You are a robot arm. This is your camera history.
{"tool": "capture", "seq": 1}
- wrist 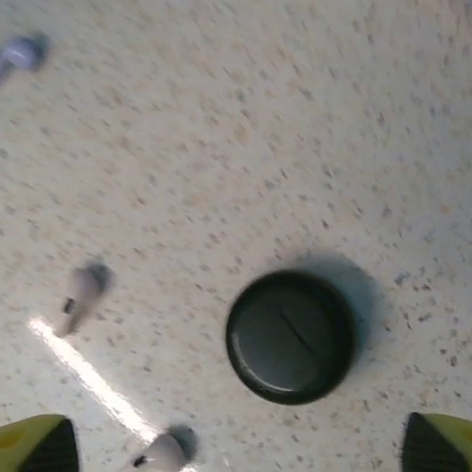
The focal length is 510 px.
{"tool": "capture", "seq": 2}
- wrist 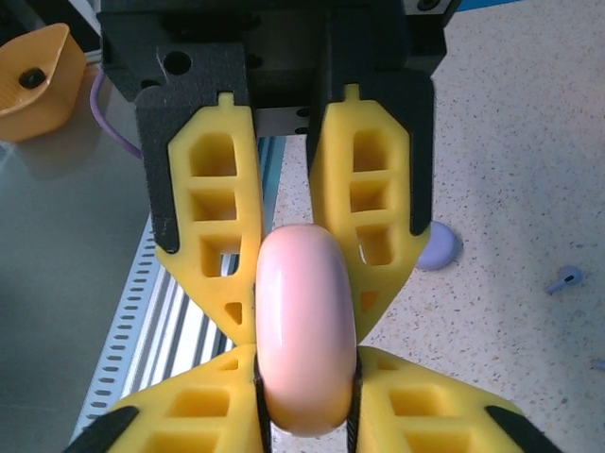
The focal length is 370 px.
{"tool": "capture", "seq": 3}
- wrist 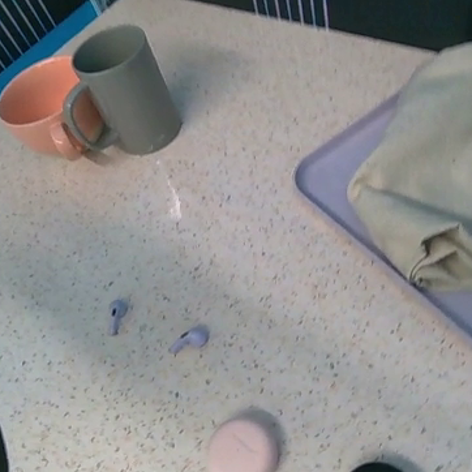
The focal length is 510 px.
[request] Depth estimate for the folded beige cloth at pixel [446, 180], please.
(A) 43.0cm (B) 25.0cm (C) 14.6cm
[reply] (A) 43.0cm
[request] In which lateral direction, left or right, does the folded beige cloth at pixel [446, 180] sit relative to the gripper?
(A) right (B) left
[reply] (A) right
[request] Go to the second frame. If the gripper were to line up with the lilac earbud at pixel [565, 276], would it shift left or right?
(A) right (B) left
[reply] (A) right
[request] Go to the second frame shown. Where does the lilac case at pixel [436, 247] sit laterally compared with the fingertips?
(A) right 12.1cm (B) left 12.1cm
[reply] (A) right 12.1cm
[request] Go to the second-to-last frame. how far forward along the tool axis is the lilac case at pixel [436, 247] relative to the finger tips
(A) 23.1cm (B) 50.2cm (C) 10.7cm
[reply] (A) 23.1cm
